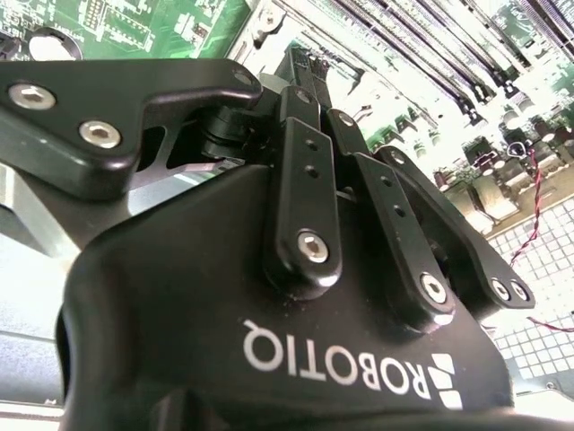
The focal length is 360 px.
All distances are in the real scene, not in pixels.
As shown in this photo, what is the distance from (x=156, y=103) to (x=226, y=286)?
0.054 meters

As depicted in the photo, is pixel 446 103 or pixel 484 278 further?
pixel 446 103

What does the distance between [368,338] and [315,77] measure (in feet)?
0.377

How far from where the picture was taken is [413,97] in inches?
7.78

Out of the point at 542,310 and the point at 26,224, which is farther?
the point at 542,310

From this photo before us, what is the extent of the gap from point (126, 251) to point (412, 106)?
185 mm

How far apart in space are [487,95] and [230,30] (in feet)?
0.449

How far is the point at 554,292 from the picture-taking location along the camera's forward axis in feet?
0.664

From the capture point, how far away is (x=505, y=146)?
0.738ft

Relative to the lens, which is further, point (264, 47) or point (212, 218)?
point (264, 47)

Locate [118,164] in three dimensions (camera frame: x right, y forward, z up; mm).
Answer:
(-34, 73, 10)

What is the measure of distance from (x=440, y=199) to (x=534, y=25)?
4.59 inches

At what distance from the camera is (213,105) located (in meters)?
0.111

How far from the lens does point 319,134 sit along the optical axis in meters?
0.107

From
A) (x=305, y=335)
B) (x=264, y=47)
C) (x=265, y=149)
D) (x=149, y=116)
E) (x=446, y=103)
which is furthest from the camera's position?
(x=446, y=103)

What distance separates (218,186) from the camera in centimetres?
8.4

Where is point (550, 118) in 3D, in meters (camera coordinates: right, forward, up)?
(0.159, 0.210, 0.057)

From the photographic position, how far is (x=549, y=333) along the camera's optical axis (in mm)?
197

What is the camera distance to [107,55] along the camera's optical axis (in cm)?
17.8

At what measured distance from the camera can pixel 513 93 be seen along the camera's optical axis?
177mm

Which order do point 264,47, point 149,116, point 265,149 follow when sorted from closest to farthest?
1. point 149,116
2. point 265,149
3. point 264,47

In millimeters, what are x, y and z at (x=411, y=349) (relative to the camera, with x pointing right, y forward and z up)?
(26, 74, -28)

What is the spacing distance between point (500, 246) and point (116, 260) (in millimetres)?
249
